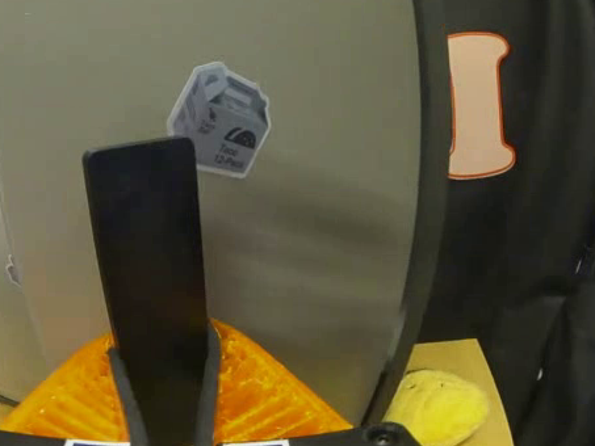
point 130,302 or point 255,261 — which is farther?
point 255,261

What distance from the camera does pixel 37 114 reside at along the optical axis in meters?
0.120

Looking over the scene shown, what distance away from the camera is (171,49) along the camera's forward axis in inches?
5.01

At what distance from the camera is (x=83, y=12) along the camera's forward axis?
4.47 inches

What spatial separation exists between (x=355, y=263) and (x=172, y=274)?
75mm

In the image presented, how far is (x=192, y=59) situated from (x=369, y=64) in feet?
0.211

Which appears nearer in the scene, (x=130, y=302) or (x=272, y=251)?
(x=130, y=302)

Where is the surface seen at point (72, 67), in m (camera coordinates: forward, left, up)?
(0.119, 0.075, 0.059)

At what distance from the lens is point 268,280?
0.535ft

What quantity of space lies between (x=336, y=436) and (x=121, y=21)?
0.152m

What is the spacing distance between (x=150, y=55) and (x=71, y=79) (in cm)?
3.0

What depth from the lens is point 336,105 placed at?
145 millimetres

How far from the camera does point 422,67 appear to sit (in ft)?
0.478

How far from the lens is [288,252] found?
161mm

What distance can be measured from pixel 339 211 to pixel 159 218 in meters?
0.071

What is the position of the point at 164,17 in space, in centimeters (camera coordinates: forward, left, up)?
(12.3, 4.2, 7.9)

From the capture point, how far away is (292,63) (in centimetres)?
13.8

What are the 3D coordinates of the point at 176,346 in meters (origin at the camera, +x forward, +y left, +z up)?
(0.129, 0.036, -0.047)

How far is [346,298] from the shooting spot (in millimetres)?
173
